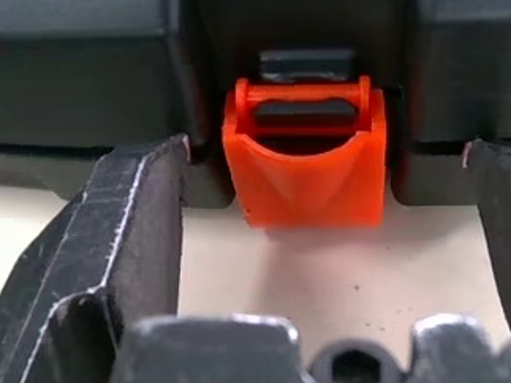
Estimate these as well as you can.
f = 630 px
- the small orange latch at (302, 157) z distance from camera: 3.9 inches
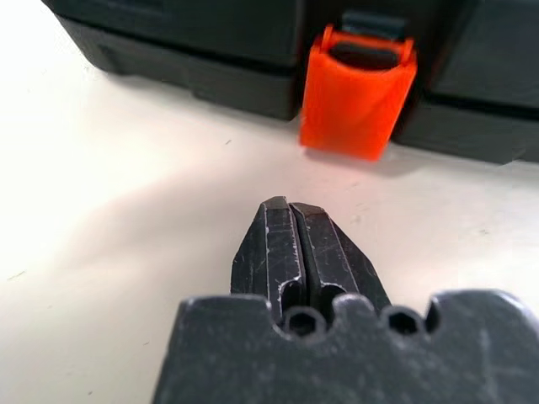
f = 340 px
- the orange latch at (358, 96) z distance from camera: 3.4 inches
